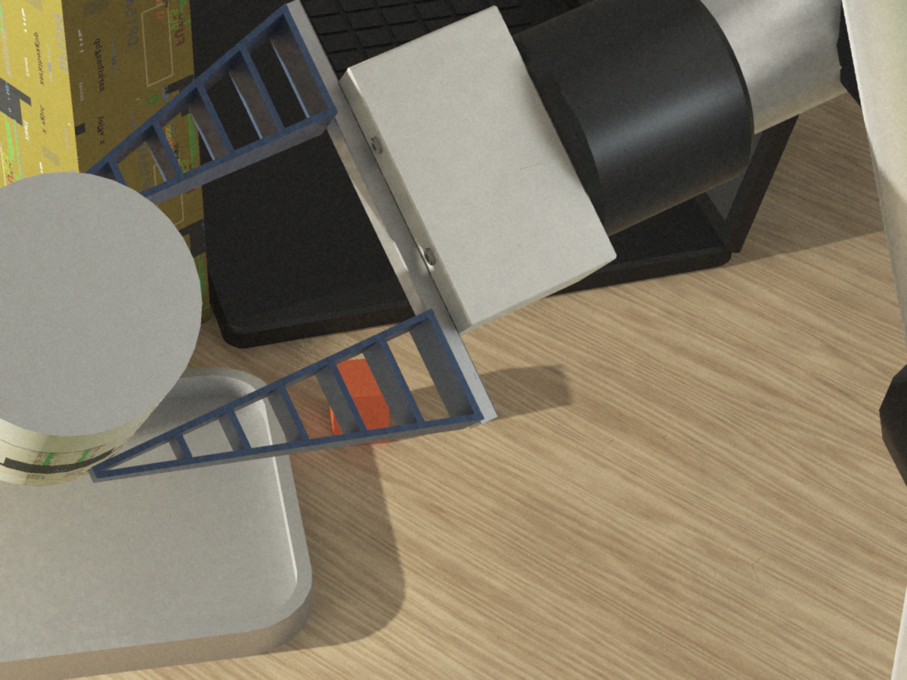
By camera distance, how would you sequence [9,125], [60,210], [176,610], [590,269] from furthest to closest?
1. [9,125]
2. [176,610]
3. [590,269]
4. [60,210]

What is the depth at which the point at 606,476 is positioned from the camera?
3.323 ft

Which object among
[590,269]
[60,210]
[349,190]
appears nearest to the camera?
[60,210]

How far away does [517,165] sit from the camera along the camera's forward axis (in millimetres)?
668

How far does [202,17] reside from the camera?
1.285 m

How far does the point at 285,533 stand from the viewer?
97.9cm

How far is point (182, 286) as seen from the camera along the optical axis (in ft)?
1.797

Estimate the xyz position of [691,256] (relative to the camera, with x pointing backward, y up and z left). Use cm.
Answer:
(-112.0, 3.9, -11.0)

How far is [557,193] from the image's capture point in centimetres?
67.0

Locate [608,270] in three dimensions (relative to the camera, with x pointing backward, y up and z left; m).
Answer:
(-1.111, 0.032, -0.071)

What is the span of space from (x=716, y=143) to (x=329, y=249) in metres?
0.459

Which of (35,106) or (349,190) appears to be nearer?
(35,106)

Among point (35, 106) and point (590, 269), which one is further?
point (35, 106)

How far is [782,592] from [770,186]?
288 mm

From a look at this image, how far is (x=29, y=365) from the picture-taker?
53.8 cm

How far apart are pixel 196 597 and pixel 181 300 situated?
41.9 centimetres

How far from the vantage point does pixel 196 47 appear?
1.261 metres

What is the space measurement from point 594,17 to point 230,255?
46.1 centimetres

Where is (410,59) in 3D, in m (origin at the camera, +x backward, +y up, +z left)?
(-0.666, 0.077, 0.012)

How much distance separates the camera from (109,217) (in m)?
0.546

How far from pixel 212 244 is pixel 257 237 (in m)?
0.021

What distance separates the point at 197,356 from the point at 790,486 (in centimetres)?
26.8

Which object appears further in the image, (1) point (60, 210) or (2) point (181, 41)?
(2) point (181, 41)
